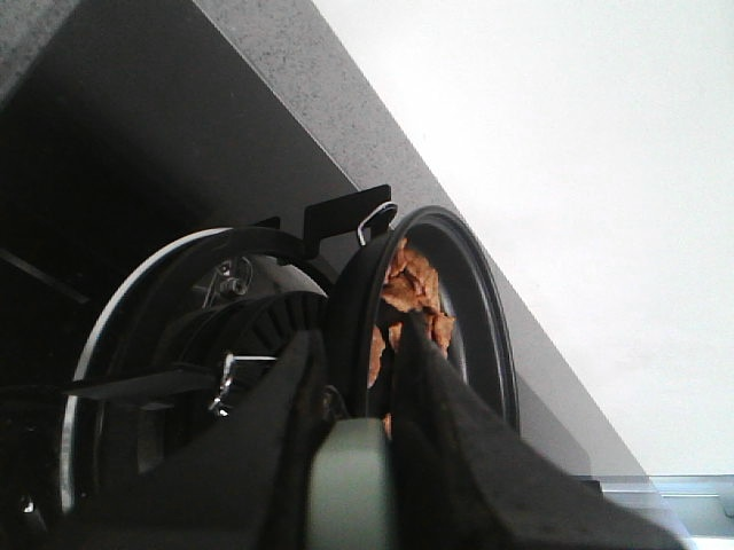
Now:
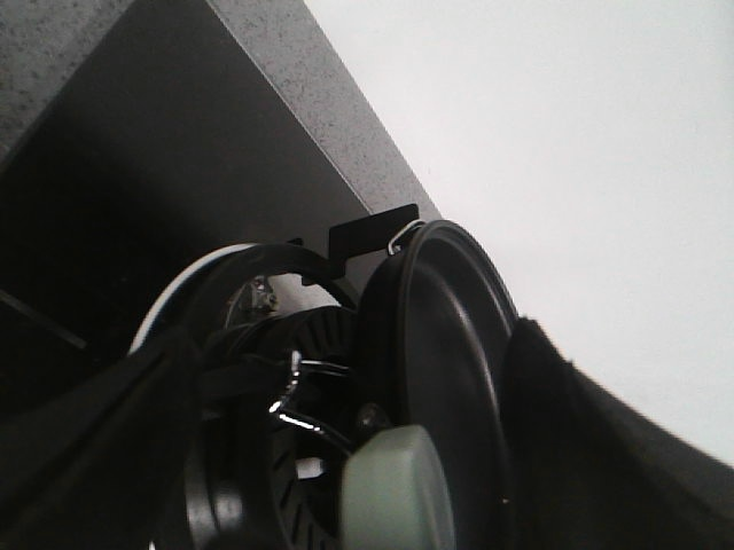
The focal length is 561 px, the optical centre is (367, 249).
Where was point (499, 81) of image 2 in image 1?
[491, 47]
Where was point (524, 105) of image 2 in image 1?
[518, 71]
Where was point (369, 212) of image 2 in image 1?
[354, 186]
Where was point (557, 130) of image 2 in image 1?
[553, 96]
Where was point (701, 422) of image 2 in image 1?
[705, 383]
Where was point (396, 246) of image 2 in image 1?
[366, 230]
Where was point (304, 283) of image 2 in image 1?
[279, 263]
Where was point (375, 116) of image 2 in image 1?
[366, 82]
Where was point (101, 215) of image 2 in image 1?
[58, 211]
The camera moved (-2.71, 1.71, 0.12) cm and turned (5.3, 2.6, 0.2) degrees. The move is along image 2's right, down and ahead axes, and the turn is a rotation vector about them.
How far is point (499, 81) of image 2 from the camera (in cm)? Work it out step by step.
Match in image 1: (491, 47)
Lens distortion: small
Without the rotation = (491, 47) rotated by (-5.3, -2.6, -0.2) degrees = (461, 105)
Parallax in x = 461 − 499 = -38 px
Pixels from centre = 461 − 367 = 94 px
Depth = (focal length × move right − pixels from centre × move ahead) ÷ parallax = (561 × (-2.71) − 94 × 0.12) ÷ (-38) = (-1520.31 − 11.28) ÷ (-38) = -1531.59 ÷ (-38) = 40.3 cm
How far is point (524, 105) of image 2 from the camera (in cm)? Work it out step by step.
Match in image 1: (518, 71)
Lens distortion: small
Without the rotation = (518, 71) rotated by (-5.3, -2.6, -0.2) degrees = (487, 128)
Parallax in x = 487 − 524 = -37 px
Pixels from centre = 487 − 367 = 120 px
Depth = (focal length × move right − pixels from centre × move ahead) ÷ parallax = (561 × (-2.71) − 120 × 0.12) ÷ (-37) = (-1520.31 − 14.4) ÷ (-37) = -1534.71 ÷ (-37) = 41.5 cm
